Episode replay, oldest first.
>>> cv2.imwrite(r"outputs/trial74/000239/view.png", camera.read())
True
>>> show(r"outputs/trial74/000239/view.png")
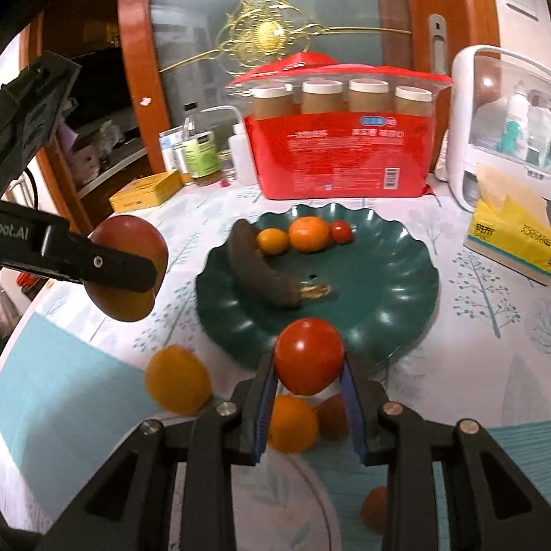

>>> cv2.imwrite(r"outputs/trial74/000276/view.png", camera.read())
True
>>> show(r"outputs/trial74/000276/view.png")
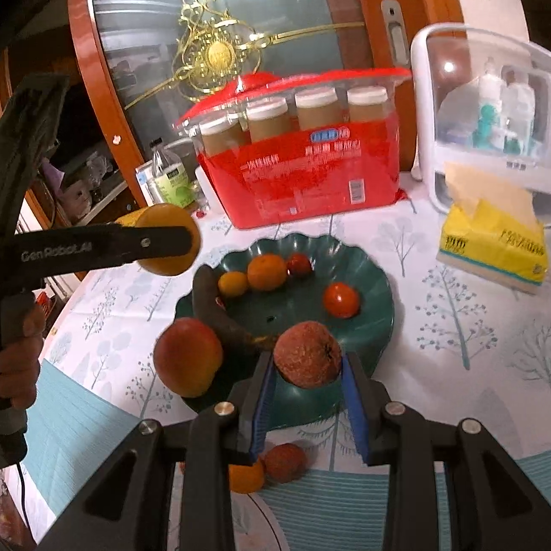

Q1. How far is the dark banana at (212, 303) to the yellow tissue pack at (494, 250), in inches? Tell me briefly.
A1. Roughly 12.1 inches.

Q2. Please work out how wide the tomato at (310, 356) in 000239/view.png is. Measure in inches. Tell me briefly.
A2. Something like 1.2 inches.

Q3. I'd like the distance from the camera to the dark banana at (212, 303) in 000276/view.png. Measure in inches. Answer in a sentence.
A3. It's roughly 10.3 inches from the lens.

